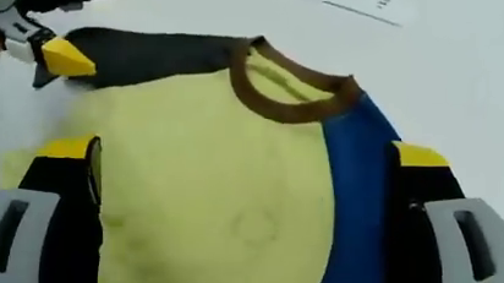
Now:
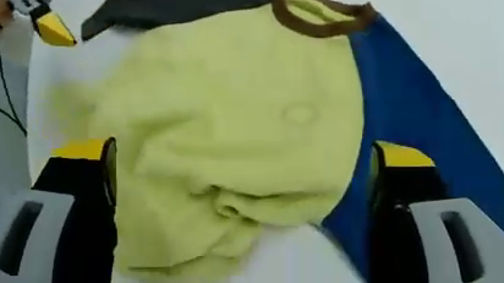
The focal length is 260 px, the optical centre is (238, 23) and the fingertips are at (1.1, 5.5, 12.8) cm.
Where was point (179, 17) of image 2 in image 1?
[129, 76]
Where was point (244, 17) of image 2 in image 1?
[196, 85]
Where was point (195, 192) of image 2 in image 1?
out of view
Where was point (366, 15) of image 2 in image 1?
[347, 92]
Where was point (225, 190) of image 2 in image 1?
out of view
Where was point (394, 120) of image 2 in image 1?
[369, 239]
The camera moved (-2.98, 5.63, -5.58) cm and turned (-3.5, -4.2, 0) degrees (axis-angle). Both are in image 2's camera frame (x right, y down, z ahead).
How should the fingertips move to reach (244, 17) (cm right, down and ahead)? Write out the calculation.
In image 1: (196, 85)
Lens distortion: small
Corrected for the turn = (196, 85) rotated by (3.5, 4.2, 0) degrees = (216, 68)
Parallax in y = 68 − 17 = 51 px
Pixels from centre = 68 − 23 = 45 px
Depth = (focal length × move down − pixels from centre × move ahead) / parallax = (260 × 5.63 − 45 × (-5.58)) / 51 = (1463.8 − (-251.1)) / 51 = 1714.9 / 51 = 33.6 cm
Right of the camera = (x − centre x) × depth / focal length = (244 − 238) × 33.6 / 260 = 0.8 cm
Down from the camera = (y − centre y) × depth / focal length = (17 − 23) × 33.6 / 260 = -0.8 cm
Offset = (right, down, depth) − fingertips = (0.8, -0.8, 33.6) − (1.1, 5.5, 12.8) = (-0.3, -6.3, 20.8) cm
Is that point where the fingertips would close? no
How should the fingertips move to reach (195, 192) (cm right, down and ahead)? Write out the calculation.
In image 1: out of view, so can't triangulate
Estimated depth ≈ 15.8 cm
Right of the camera ≈ -3.1 cm
Down from the camera ≈ 12.3 cm
Offset = (right, down, depth) − fingertips = (-3.1, 12.3, 15.8) − (1.1, 5.5, 12.8) = (-4.2, 6.8, 3.0) cm
Is that point where the fingertips would close? no
